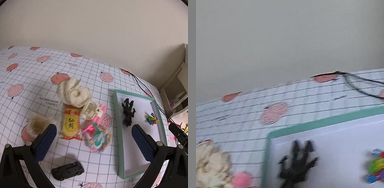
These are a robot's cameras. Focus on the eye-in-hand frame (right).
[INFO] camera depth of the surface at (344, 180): 23 centimetres
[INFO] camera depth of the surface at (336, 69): 52 centimetres
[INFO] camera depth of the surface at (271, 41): 51 centimetres
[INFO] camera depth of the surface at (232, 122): 46 centimetres
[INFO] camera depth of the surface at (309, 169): 25 centimetres
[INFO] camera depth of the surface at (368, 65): 49 centimetres
